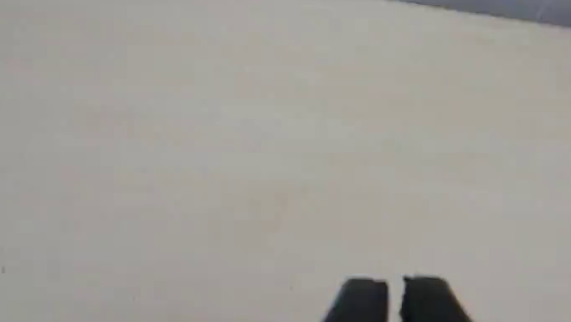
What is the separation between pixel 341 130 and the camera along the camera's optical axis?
511 millimetres

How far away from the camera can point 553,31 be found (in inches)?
28.36

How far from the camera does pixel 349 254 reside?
0.404 metres

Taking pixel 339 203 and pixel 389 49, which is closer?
pixel 339 203

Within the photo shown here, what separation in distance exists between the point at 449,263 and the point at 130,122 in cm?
21.8

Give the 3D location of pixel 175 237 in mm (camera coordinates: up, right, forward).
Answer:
(-40, -57, 400)

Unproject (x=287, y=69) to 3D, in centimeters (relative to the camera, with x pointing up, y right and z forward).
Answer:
(7.0, 0.2, 57.5)

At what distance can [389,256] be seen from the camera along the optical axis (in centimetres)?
40.8

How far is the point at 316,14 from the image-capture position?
2.195 ft

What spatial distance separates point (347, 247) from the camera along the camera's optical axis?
0.409 meters

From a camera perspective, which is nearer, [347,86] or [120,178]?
[120,178]

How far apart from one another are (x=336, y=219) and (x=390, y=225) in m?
0.032

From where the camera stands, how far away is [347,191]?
1.482ft

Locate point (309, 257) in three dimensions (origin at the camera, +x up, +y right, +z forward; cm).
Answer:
(-5.1, 1.3, 39.9)

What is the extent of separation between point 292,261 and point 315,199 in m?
0.056

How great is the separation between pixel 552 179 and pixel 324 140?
0.157 m

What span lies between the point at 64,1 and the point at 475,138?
0.338 m

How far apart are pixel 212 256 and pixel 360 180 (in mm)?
115

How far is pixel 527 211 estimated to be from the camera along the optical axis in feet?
1.501

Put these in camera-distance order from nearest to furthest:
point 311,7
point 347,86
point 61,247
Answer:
point 61,247 → point 347,86 → point 311,7

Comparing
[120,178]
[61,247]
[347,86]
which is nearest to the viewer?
[61,247]

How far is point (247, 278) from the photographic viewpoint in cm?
38.2

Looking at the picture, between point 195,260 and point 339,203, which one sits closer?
point 195,260
